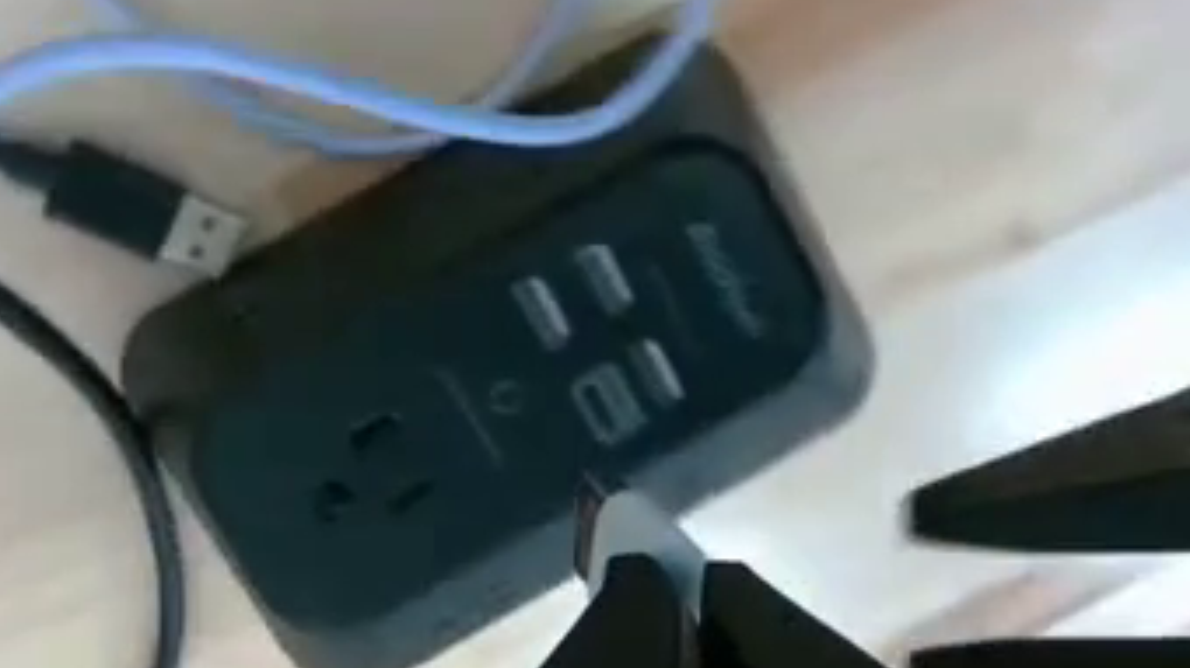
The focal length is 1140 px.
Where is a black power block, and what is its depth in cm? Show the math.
Position in the image: (544, 320)
Opposite edges: (210, 529), (792, 200)
Size in pixels = √((792 - 210)² + (529 - 200)²) = 669 px
Actual size ≈ 11.5 cm
Distance from the camera = focal length × actual size / size in pixels = 1140 × 11.5 / 669 = 19.6 cm
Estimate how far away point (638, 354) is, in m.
0.197
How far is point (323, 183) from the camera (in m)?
0.225
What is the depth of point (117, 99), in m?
0.206
